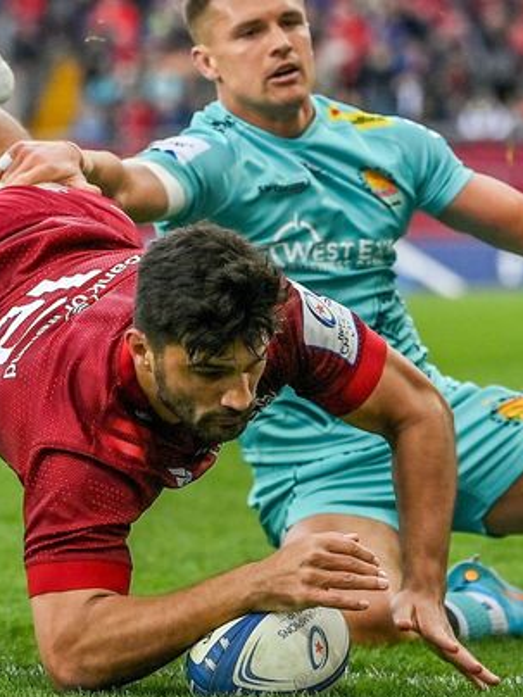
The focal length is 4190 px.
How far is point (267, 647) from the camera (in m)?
9.805
